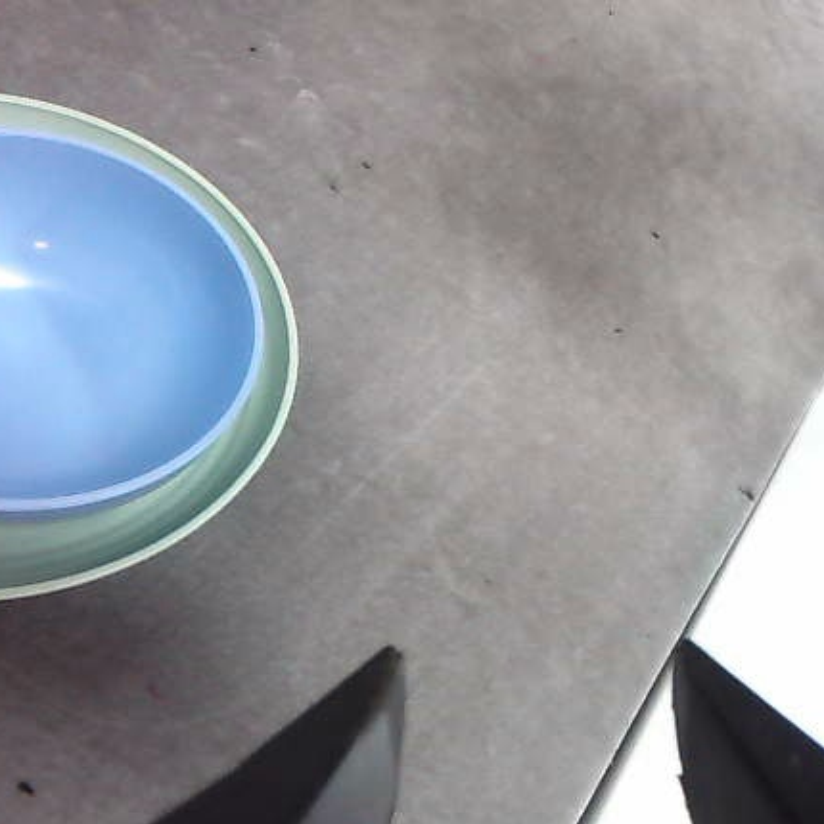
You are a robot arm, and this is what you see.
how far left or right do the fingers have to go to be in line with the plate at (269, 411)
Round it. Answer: left: 10 cm
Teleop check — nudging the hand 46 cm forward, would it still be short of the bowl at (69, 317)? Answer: no
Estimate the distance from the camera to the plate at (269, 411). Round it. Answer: roughly 30 cm
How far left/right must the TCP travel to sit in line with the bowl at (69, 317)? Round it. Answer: left: 17 cm
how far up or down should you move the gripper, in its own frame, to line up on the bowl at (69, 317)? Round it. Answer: up: 1 cm
